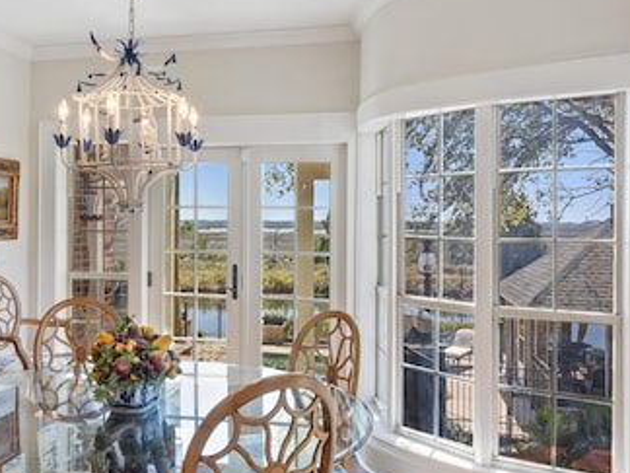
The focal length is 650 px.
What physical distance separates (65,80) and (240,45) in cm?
137

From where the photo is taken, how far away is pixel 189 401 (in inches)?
96.5

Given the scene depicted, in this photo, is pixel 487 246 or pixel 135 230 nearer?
pixel 487 246

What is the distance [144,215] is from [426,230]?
209 centimetres

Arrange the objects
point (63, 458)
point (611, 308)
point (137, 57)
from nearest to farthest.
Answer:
point (63, 458)
point (137, 57)
point (611, 308)

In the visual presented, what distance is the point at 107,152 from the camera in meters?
2.17

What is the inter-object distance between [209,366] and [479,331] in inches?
53.5

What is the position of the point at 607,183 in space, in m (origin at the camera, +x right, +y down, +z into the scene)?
(1.29, -0.24, 3.13)

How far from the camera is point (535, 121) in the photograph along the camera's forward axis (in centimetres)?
326

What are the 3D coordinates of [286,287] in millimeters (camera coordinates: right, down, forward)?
(-209, 346, 4469)

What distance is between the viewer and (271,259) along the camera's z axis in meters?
4.46

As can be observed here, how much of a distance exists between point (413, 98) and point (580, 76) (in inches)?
31.1

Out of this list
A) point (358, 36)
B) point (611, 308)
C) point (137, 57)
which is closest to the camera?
point (137, 57)

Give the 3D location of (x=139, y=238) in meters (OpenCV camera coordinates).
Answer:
(-1.30, 0.01, 4.62)

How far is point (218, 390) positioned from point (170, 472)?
0.84m

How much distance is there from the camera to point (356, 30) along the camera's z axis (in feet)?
13.8

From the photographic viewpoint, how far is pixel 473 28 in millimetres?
3293

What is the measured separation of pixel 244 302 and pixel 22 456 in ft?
8.80

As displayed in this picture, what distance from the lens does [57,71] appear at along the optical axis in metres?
4.63

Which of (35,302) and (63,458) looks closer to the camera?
(63,458)

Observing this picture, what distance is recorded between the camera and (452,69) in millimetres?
3361

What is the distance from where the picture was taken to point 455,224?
11.5 ft

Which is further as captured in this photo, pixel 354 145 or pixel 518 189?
pixel 354 145
